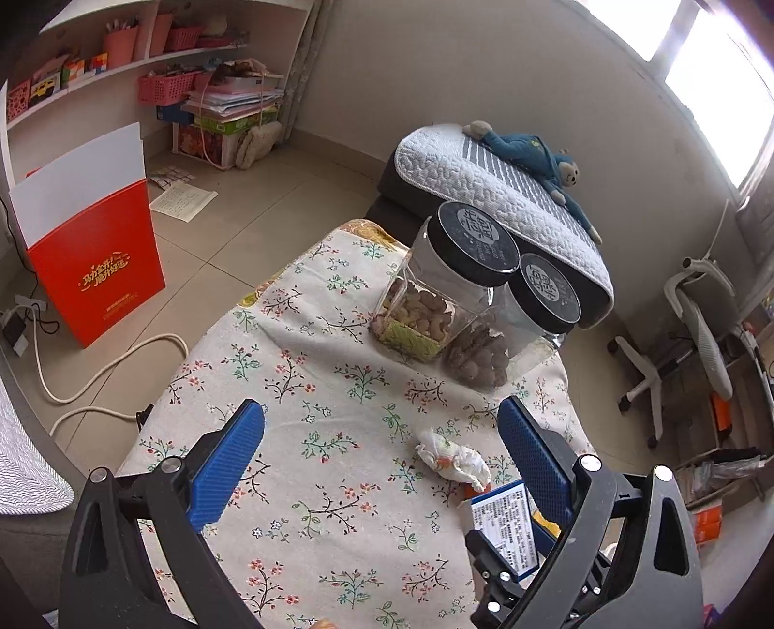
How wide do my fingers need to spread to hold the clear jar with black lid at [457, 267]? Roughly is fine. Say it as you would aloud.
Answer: Nine centimetres.
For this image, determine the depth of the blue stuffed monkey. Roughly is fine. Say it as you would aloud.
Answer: Sixty-six centimetres.
